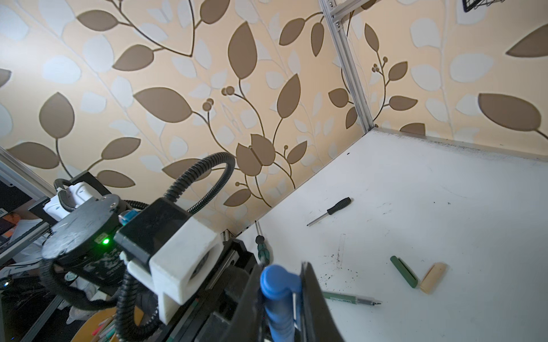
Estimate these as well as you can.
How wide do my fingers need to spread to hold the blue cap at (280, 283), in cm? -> 1.5 cm
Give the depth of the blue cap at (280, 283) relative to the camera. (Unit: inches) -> 3.0 in
